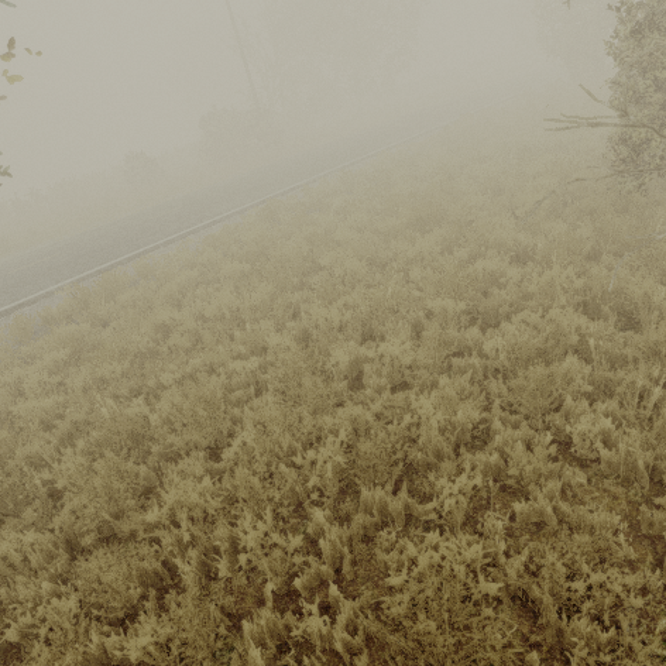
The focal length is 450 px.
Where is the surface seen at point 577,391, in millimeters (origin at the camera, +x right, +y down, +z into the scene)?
(2343, 563, 4467)

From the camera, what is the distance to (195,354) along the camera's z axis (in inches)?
262

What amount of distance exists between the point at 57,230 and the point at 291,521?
20.4m

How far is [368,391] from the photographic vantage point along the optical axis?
522 cm

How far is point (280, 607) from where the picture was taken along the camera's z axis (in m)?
3.40

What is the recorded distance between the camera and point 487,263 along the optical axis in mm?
6863

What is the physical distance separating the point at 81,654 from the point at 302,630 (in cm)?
154

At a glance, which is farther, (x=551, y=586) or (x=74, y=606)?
(x=74, y=606)

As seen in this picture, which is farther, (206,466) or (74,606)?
(206,466)

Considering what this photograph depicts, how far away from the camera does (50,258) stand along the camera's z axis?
47.2ft

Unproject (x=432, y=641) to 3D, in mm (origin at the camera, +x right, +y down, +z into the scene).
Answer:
(566, 1776, 2628)

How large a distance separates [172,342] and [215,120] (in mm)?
27706

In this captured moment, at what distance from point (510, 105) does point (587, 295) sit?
2084 centimetres

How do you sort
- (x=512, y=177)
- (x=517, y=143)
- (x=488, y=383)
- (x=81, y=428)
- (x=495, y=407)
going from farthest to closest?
(x=517, y=143) → (x=512, y=177) → (x=81, y=428) → (x=488, y=383) → (x=495, y=407)

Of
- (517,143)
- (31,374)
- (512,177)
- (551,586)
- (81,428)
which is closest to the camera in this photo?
(551,586)

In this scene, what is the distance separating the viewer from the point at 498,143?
14.7m

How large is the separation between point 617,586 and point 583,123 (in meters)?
3.43

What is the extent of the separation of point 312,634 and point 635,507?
8.57 ft

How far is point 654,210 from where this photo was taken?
774 centimetres

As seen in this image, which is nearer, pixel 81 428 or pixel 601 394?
pixel 601 394

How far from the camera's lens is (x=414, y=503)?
3994 mm

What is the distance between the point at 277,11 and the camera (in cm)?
3139
